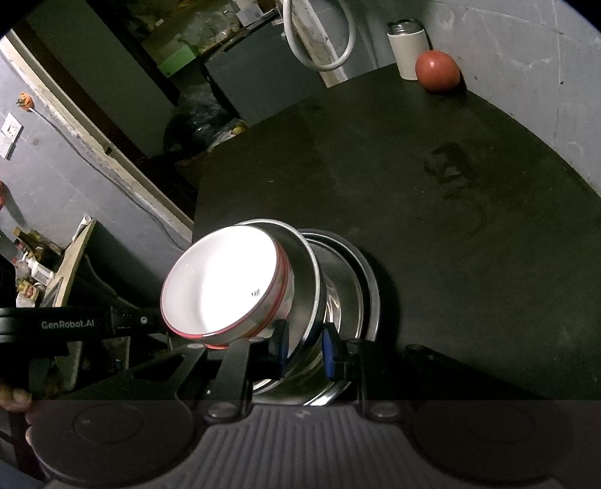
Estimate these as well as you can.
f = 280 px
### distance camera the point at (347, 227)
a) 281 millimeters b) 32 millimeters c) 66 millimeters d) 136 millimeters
a)

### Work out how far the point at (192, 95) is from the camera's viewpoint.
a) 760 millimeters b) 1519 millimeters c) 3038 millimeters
b)

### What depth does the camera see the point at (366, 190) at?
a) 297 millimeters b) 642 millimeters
a)

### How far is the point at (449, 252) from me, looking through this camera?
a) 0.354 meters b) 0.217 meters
b)

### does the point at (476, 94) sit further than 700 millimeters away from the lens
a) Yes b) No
b)

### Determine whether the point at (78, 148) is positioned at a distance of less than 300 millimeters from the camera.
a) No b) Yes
a)

